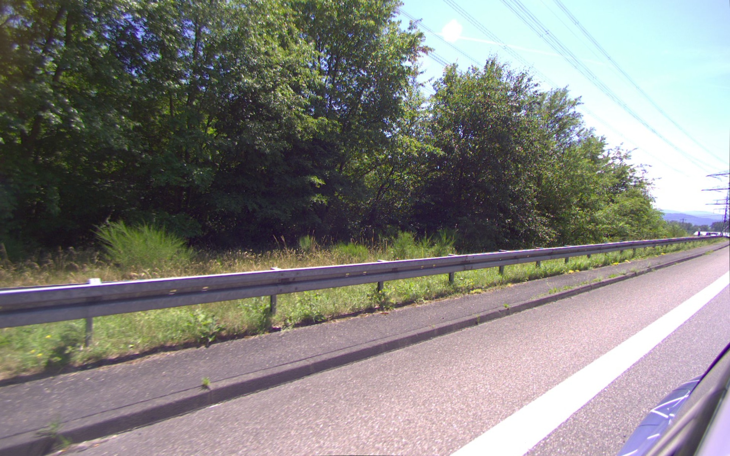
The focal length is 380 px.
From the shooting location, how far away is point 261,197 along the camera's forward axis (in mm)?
12373

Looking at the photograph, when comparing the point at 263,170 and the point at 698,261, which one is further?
the point at 698,261

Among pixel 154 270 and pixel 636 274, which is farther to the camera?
pixel 636 274

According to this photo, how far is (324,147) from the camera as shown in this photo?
13.9 meters

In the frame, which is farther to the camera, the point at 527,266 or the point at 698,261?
the point at 698,261

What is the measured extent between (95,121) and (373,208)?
12.8 m

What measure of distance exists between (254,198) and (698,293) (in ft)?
38.4

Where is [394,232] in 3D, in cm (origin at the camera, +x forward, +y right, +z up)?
(1505, 135, -36)

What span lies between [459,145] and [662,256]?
9.95 meters

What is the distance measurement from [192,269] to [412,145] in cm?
878

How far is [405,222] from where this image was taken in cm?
1674

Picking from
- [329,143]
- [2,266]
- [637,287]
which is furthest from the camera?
[329,143]

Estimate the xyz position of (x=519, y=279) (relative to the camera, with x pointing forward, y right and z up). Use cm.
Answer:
(857, 362, -122)

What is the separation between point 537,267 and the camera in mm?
9857

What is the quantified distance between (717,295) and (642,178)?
33.6 meters

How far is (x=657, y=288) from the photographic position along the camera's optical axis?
894 cm

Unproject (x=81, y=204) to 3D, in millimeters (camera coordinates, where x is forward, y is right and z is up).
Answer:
(10072, -7442, 488)

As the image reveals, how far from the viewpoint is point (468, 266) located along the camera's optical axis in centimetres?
733

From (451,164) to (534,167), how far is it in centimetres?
443

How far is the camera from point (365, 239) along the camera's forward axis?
54.4ft

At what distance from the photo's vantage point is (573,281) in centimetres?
894

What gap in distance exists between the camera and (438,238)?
14.8 metres

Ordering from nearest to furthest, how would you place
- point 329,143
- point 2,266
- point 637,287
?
point 2,266
point 637,287
point 329,143
